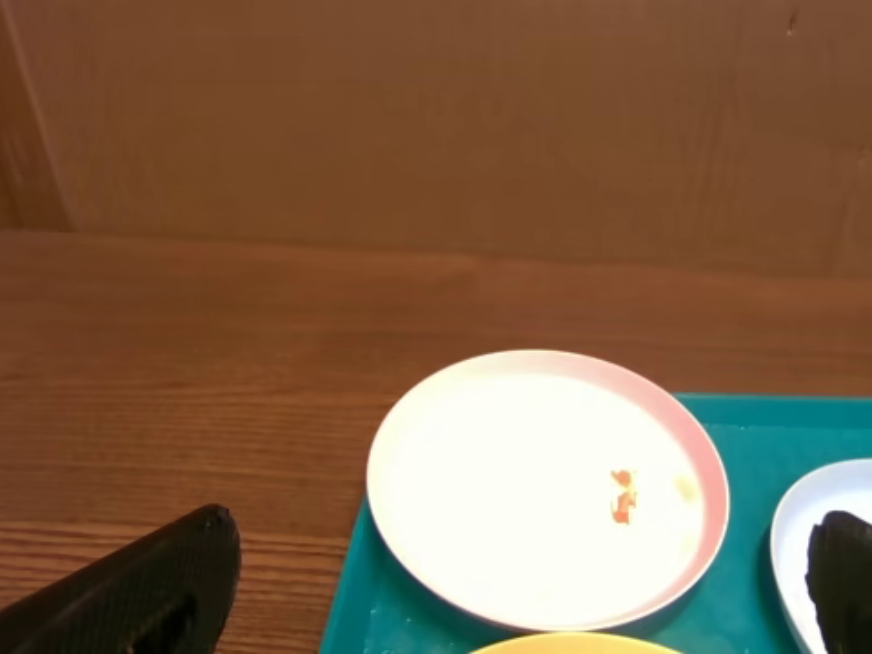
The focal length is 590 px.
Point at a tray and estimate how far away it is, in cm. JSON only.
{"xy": [780, 436], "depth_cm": 38.3}
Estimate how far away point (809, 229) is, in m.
0.605
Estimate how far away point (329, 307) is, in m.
0.503
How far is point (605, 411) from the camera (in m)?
0.366
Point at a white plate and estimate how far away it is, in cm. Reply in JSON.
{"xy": [513, 438], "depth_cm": 35.1}
